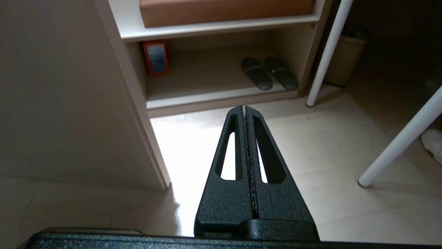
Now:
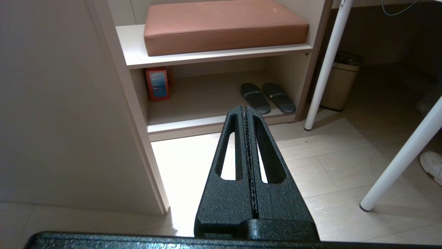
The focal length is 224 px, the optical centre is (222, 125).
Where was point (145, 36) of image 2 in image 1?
[141, 6]
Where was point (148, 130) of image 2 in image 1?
[147, 106]
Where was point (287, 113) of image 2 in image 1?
[289, 89]
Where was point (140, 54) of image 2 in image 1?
[135, 25]
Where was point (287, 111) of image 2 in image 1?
[289, 87]
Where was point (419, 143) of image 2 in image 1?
[424, 122]
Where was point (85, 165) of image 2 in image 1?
[84, 142]
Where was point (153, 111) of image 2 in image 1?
[152, 87]
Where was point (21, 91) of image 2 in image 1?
[10, 67]
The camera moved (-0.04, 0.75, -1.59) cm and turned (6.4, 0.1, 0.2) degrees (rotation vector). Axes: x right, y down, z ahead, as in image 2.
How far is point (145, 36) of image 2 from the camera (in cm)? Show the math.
Same point in image 1: (141, 6)
Lens distortion: small
Corrected for the turn = (141, 6) rotated by (-6.4, -0.1, -0.2) degrees = (144, 37)
Parallax in x = 144 − 145 = -1 px, too small to triangulate
Depth ≈ 87.1 cm
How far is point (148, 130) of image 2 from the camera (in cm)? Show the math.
Same point in image 1: (147, 106)
Lens distortion: small
Corrected for the turn = (147, 106) rotated by (-6.4, -0.1, -0.2) degrees = (147, 131)
Parallax in x = 147 − 148 = -1 px, too small to triangulate
Depth ≈ 112.8 cm
